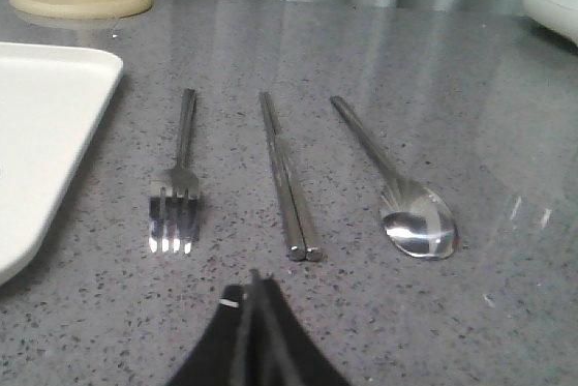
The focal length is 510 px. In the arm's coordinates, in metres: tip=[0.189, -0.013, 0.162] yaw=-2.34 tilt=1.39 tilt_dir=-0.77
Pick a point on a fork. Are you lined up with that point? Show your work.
Fork: pixel (177, 187)
Spot straight below the gripper: below the picture
Offset right in the picture ≈ -0.035 m
Offset up in the picture ≈ 0.126 m
Picture right, in the arm's axes = (cos(yaw), sin(yaw)) = (cos(-2.34), sin(-2.34)) = (-0.696, -0.718)
Picture up, in the arm's axes = (-sin(yaw), cos(yaw)) = (0.718, -0.696)
Move = offset right × picture right + offset up × picture up = -0.035 × (-0.696, -0.718) + 0.126 × (0.718, -0.696) = (0.115, -0.063) m
Target = tip + move = (0.189, -0.013) + (0.115, -0.063) = (0.304, -0.076) m
Distance to move = √(0.115² + (-0.063)²) = 0.131 m
Lined up (within 0.02 m)? 0.131 ≥ 0.02, so no
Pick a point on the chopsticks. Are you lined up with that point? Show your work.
Chopsticks: pixel (287, 179)
Spot straight below the gripper: below the picture
Offset right in the picture ≈ 0.021 m
Offset up in the picture ≈ 0.152 m
Picture right, in the arm's axes = (cos(yaw), sin(yaw)) = (cos(-2.34), sin(-2.34)) = (-0.696, -0.718)
Picture up, in the arm's axes = (-sin(yaw), cos(yaw)) = (0.718, -0.696)
Move = offset right × picture right + offset up × picture up = 0.021 × (-0.696, -0.718) + 0.152 × (0.718, -0.696) = (0.095, -0.121) m
Target = tip + move = (0.189, -0.013) + (0.095, -0.121) = (0.284, -0.134) m
Distance to move = √(0.095² + (-0.121)²) = 0.154 m
Lined up (within 0.02 m)? 0.154 ≥ 0.02, so no
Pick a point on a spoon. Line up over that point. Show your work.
Spoon: pixel (402, 189)
Spot straight below the gripper: below the picture
Offset right in the picture ≈ 0.083 m
Offset up in the picture ≈ 0.153 m
Picture right, in the arm's axes = (cos(yaw), sin(yaw)) = (cos(-2.34), sin(-2.34)) = (-0.696, -0.718)
Picture up, in the arm's axes = (-sin(yaw), cos(yaw)) = (0.718, -0.696)
Move = offset right × picture right + offset up × picture up = 0.083 × (-0.696, -0.718) + 0.153 × (0.718, -0.696) = (0.052, -0.166) m
Target = tip + move = (0.189, -0.013) + (0.052, -0.166) = (0.241, -0.179) m
Distance to move = √(0.052² + (-0.166)²) = 0.174 m
Lined up to begin with (within 0.02 m)? 0.174 ≥ 0.02, so no
